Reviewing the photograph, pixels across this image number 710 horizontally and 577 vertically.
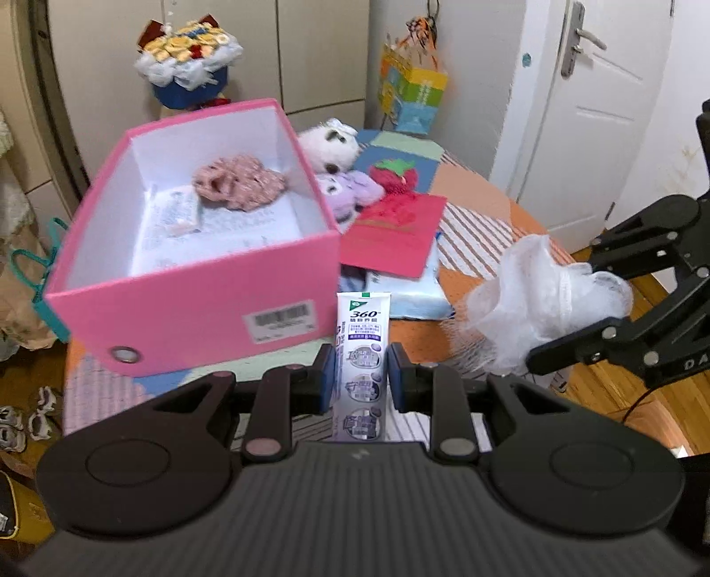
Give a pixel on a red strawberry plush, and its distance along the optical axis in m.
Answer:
[394,175], 0.393 m

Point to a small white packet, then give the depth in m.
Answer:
(175,213), 0.339 m

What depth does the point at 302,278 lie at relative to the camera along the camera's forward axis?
0.212m

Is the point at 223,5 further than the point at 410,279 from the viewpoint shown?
Yes

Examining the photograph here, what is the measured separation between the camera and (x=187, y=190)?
1.210 ft

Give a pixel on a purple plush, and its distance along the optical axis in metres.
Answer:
[350,190], 0.367 metres

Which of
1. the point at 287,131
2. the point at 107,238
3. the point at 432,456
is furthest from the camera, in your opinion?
the point at 287,131

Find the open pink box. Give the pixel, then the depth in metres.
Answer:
(199, 310), 0.198 metres

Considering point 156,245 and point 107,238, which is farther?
point 156,245

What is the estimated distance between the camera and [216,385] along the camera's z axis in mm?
89

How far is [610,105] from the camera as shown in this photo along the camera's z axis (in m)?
0.757

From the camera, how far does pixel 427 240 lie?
32.2cm

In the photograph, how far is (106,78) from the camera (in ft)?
2.010

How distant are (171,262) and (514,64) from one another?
77.8 cm

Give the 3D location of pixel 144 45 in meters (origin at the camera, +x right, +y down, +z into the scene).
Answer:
(-0.520, -0.558, 0.532)

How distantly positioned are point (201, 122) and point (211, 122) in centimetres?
1.2

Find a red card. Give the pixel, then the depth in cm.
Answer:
(394, 231), 33.3 cm

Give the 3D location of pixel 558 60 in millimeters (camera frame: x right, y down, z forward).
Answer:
(507, -540, 591)

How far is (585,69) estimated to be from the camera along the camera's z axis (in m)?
0.627

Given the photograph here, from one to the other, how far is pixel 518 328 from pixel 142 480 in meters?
0.159

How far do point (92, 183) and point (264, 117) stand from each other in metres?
0.849

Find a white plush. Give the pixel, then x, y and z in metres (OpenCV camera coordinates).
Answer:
[330, 144], at (-0.034, -0.159, 0.386)

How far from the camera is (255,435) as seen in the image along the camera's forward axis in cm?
6.5
